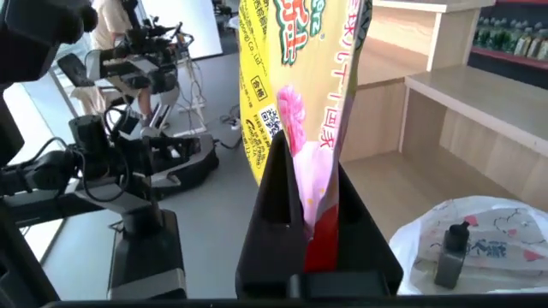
> Need depth of the point at (163,233) from the camera. Use millimetres. No need to be exact.
Approximately 661 mm.
> Find the depth of the point at (45,101). Use millimetres. No need to be exact.
Maybe 2383 mm.
> Can you tell how far the point at (65,64) is from the camera, in millimetres? No need to be exact.
Roughly 2466 mm from the viewpoint.
> The point at (224,217) is it farther from camera than the point at (121,157)?
yes
> Is the point at (160,233) in excess of 1600 mm from the lens?
no
